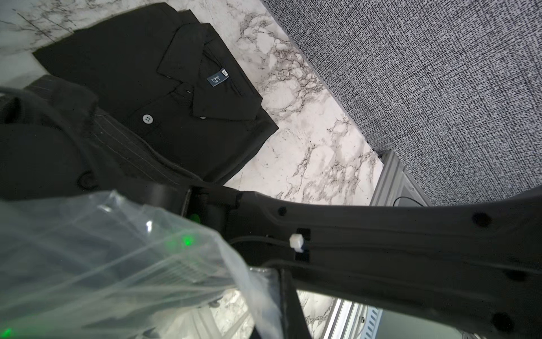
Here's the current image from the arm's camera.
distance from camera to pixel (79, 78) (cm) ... 23.7
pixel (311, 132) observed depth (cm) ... 43.8
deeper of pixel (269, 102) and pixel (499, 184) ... pixel (499, 184)
